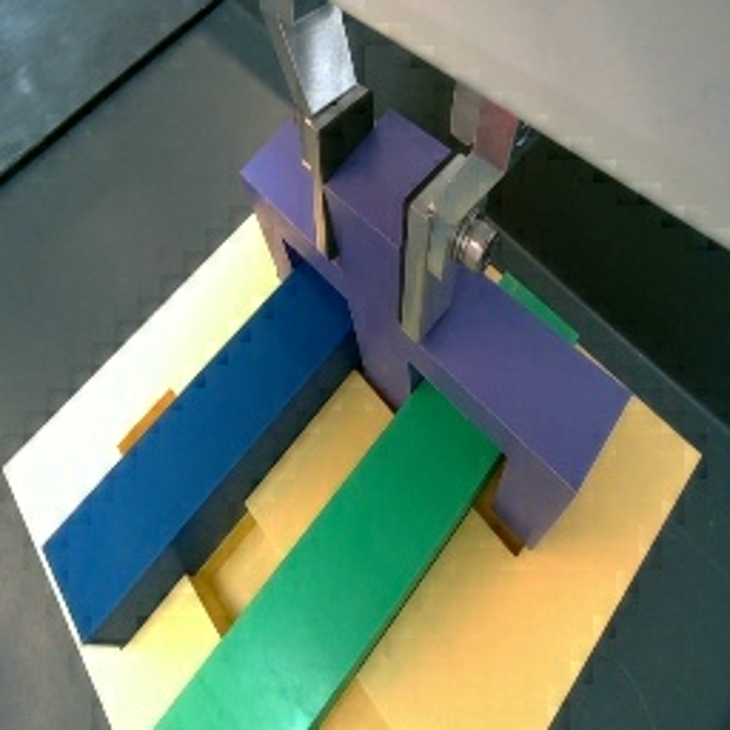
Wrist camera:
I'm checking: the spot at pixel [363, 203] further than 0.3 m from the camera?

No

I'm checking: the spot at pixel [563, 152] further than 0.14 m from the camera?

Yes

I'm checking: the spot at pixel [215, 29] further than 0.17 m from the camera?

Yes

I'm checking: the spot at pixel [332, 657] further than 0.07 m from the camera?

Yes

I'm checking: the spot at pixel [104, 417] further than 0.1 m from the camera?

Yes

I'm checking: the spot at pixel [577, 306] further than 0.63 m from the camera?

No

